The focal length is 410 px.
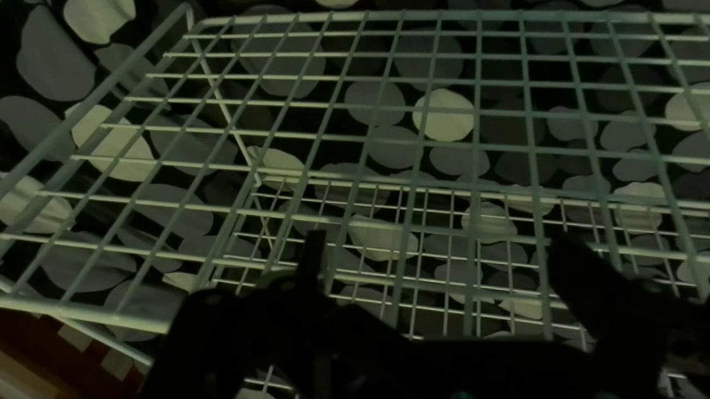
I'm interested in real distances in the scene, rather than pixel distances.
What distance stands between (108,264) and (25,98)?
0.233 meters

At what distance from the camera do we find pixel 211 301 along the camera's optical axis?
10.5 cm

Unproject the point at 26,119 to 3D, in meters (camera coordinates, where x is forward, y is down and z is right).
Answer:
(0.478, -0.096, -0.388)

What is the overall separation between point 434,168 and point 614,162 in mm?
163

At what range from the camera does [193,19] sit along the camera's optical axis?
1.221 feet

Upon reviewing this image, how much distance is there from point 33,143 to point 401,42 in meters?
0.462

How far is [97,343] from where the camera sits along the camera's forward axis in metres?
0.741

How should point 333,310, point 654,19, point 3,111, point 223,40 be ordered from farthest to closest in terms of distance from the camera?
point 3,111, point 223,40, point 654,19, point 333,310

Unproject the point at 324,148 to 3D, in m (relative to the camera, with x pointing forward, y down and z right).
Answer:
(0.435, -0.056, -0.035)

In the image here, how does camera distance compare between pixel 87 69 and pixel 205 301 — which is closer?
pixel 205 301

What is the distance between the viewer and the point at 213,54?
0.350 metres

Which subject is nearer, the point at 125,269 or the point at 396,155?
the point at 396,155

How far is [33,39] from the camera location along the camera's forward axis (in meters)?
0.421

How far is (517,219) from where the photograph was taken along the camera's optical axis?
430 mm

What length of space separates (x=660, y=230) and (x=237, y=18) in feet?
1.480

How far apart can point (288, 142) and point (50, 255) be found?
0.386 m

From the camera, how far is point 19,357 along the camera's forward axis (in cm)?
61.8

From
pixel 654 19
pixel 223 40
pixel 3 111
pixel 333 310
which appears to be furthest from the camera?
pixel 3 111

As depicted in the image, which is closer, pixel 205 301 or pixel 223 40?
pixel 205 301

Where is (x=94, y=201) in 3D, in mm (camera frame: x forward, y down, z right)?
(518, 1, -333)

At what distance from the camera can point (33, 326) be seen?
64.8cm

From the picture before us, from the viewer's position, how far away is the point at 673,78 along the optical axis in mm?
318

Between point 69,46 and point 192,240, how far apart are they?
10.01 inches
